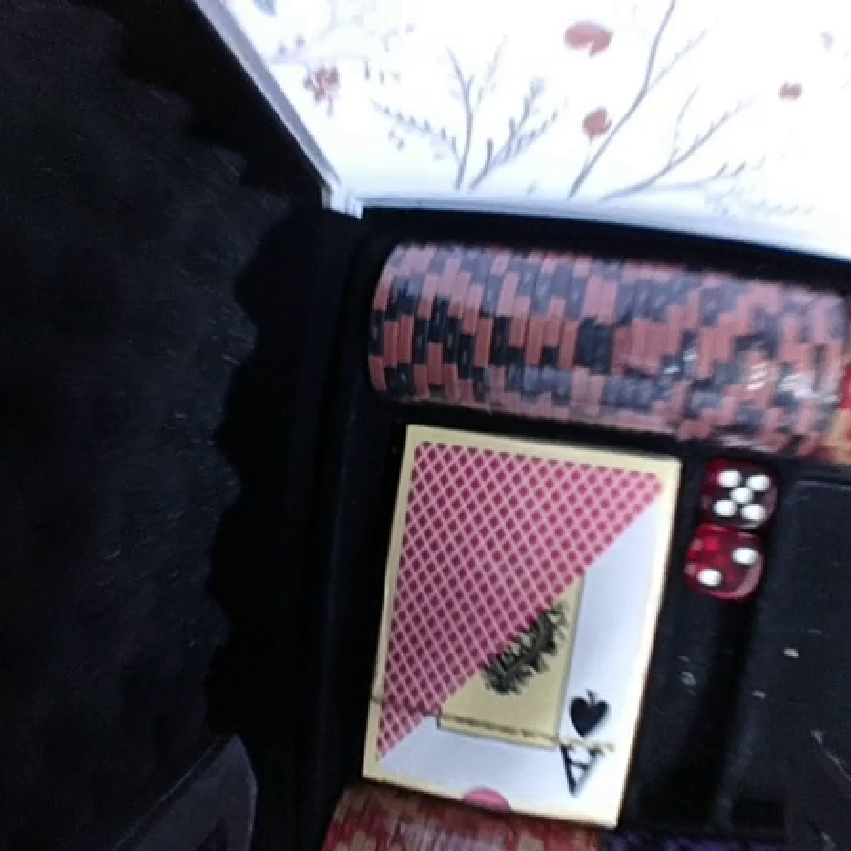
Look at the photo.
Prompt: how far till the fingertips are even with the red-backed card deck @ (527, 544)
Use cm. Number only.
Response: 6.2

